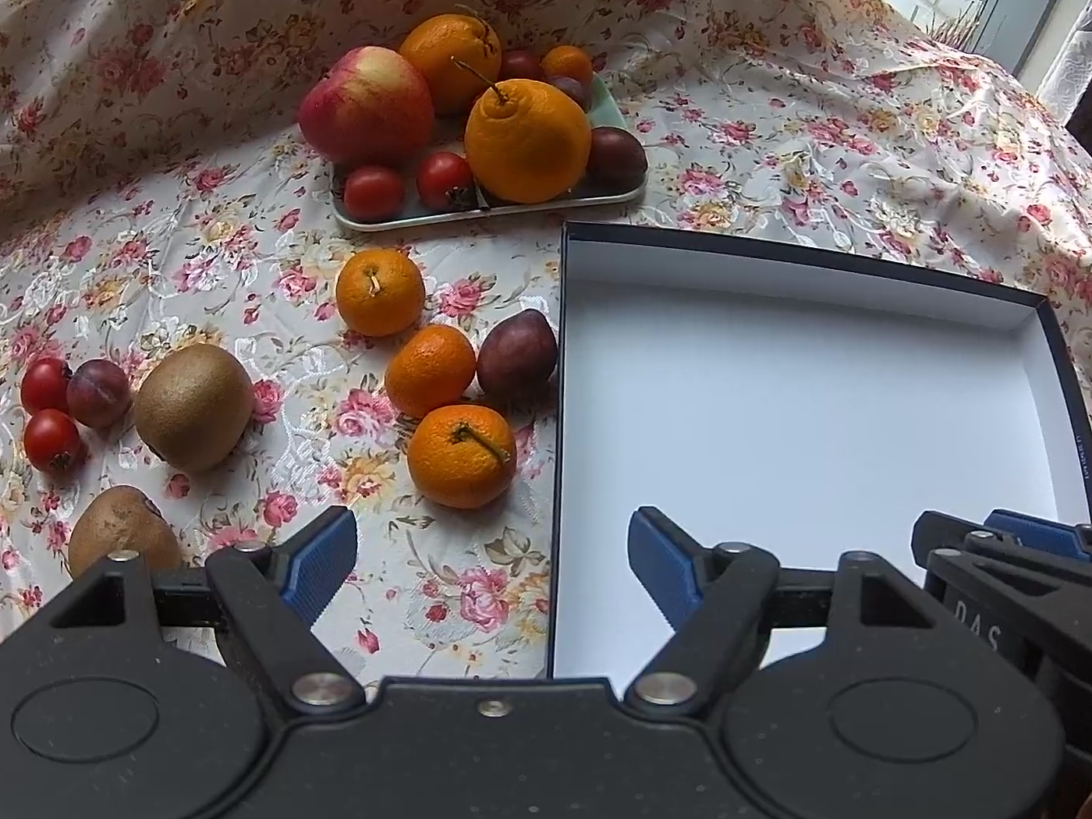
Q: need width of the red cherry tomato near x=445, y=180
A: Roughly 3.1 cm.
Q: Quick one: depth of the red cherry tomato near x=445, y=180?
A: Roughly 29.8 cm.
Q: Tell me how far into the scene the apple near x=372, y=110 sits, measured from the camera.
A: Roughly 27.9 cm.
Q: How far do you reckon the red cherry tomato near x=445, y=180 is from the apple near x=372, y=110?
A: Roughly 5.6 cm.
